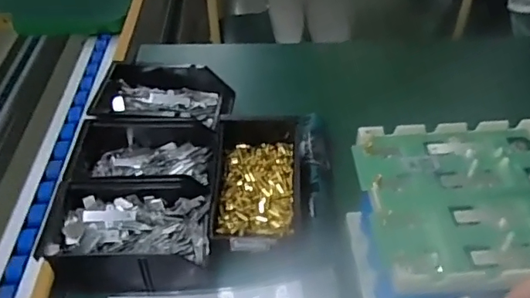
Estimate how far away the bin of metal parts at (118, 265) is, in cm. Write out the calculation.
Opposite edges: (54, 199), (208, 194)
Physical span ≈ 17.3 cm
Span in pixels = √((208 − 54)² + (199 − 194)²) = 154 px
Focal length ≈ 510 px
Depth = focal length × physical span / span in pixels = 510 × 17.3 / 154 = 57.3 cm
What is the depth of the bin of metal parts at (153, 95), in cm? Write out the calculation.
Opposite edges: (100, 86), (234, 99)
Physical span ≈ 19.2 cm
Span in pixels = √((234 − 100)² + (99 − 86)²) = 135 px
Depth = focal length × physical span / span in pixels = 510 × 19.2 / 135 = 72.5 cm
